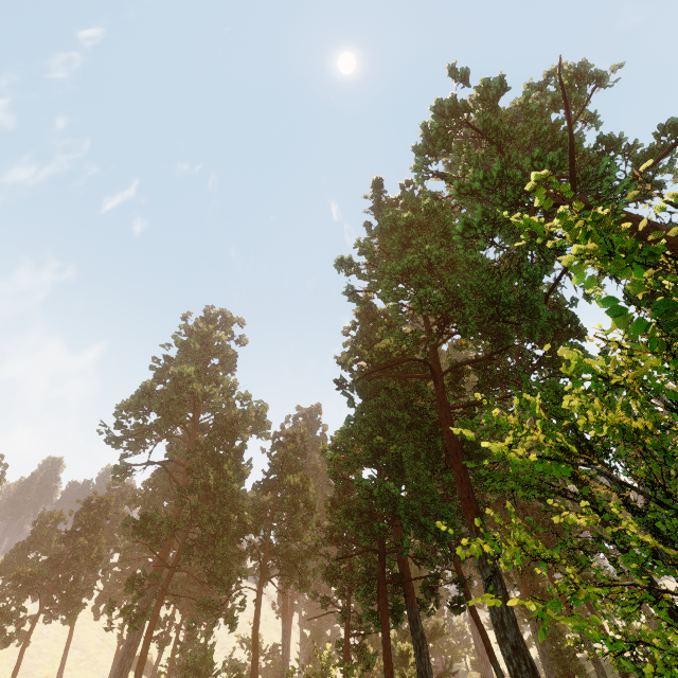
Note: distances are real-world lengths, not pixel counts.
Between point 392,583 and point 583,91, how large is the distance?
36.7 meters

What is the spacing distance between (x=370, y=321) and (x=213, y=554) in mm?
25964

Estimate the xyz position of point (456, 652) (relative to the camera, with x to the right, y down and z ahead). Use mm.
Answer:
(19208, 51366, 55625)

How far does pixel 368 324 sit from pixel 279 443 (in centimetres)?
1890

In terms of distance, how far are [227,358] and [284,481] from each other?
22.7 meters

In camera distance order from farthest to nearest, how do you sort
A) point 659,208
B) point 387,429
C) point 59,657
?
point 59,657
point 387,429
point 659,208

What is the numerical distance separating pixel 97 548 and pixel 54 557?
435 centimetres

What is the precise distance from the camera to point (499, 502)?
124 feet

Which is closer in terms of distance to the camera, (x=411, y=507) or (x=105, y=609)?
(x=411, y=507)

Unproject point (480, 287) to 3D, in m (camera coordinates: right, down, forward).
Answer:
(9.16, -3.33, 21.95)

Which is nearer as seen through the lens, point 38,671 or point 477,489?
point 477,489

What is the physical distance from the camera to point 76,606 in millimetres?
40656

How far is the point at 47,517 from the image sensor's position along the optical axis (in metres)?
52.3

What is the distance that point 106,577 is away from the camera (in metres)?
53.8

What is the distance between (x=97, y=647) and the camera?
2628 inches

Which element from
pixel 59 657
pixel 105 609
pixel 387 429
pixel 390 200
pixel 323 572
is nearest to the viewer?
pixel 387 429

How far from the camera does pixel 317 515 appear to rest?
103ft

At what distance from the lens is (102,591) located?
50.9 meters

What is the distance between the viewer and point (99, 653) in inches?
2562

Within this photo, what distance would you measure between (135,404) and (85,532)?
21500mm

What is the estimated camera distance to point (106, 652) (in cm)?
6675

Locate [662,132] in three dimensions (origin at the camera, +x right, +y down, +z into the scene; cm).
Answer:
(2109, -1343, 2209)
